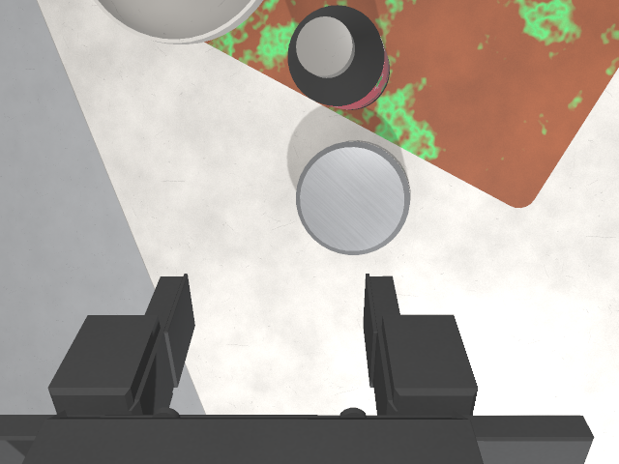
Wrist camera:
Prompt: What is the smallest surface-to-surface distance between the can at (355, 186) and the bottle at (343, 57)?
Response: 23 millimeters.

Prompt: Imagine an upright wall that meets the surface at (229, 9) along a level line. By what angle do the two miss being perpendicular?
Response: 35°.

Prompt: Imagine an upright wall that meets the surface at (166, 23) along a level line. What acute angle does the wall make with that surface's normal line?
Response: 44°.

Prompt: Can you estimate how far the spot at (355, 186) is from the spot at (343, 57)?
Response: 129 millimeters.

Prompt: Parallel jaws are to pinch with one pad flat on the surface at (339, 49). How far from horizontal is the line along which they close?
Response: 90°.

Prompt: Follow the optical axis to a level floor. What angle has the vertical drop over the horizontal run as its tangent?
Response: 75°.

